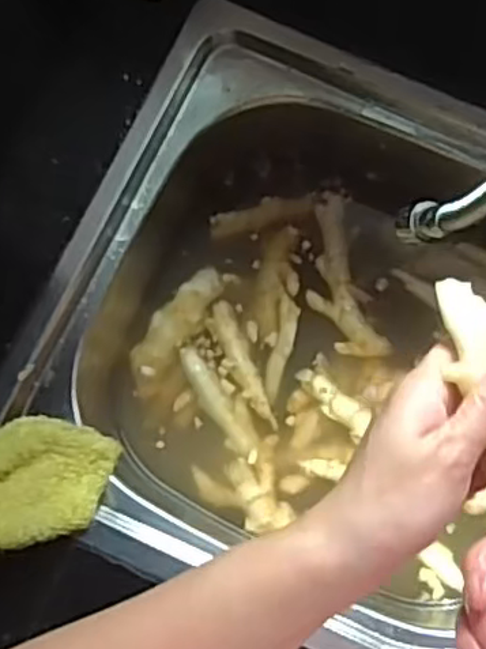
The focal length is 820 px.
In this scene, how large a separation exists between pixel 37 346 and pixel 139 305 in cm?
12.5

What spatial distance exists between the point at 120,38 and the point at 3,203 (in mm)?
163

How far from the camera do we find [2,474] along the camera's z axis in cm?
56.7

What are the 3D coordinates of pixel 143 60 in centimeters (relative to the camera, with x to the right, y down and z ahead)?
(-8.1, -22.0, 69.5)

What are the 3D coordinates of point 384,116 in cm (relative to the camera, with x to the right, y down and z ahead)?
(11.2, -16.5, 63.6)

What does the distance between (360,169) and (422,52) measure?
0.114 metres

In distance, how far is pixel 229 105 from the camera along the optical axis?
65.1 centimetres

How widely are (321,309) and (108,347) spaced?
0.184 metres

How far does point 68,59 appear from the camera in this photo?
66.2cm

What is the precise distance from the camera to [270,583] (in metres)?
0.329

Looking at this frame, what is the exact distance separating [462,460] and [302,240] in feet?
1.378

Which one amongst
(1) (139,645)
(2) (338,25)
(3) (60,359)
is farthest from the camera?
(2) (338,25)

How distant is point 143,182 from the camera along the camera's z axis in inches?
24.96

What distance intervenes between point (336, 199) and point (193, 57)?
176mm

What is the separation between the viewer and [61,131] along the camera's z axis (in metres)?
0.682

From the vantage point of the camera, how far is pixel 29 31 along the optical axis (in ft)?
2.070

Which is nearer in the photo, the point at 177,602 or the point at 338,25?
the point at 177,602

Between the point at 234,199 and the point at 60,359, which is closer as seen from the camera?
the point at 60,359

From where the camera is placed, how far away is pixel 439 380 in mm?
352

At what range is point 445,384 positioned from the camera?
35.2cm

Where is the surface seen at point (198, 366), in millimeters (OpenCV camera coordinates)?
(-37, 36, 709)

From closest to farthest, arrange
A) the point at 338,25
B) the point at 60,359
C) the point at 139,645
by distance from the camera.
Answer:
the point at 139,645
the point at 60,359
the point at 338,25

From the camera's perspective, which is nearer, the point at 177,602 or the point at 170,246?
the point at 177,602
